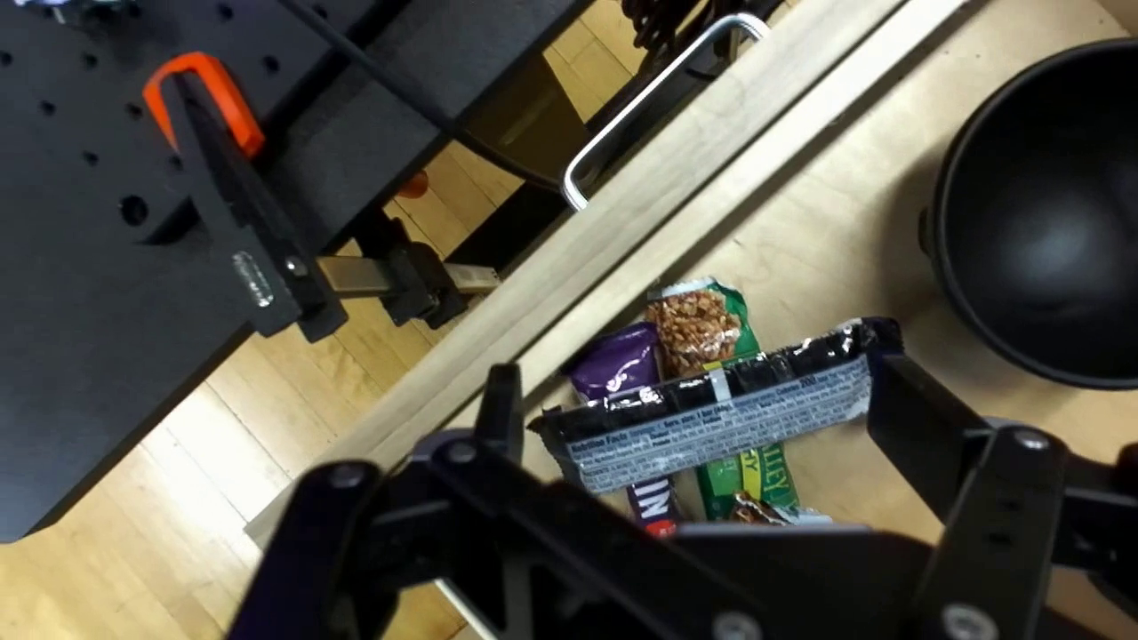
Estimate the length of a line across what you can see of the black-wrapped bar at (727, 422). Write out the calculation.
Real size ≈ 3.7 cm
Endpoints: (712, 371), (737, 454)
Size in the image = √((737 - 712)² + (454 - 371)²) = 87 px
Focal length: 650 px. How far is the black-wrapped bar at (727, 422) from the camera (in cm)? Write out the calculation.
Distance = focal length · real size / size in the image = 650 · 3.7 / 87 = 27.6 cm
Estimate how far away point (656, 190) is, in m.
0.20
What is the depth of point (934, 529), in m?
0.30
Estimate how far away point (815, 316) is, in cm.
30.3
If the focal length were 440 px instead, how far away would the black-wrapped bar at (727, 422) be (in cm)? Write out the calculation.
Distance = focal length · real size / size in the image = 440 · 3.7 / 87 = 18.7 cm
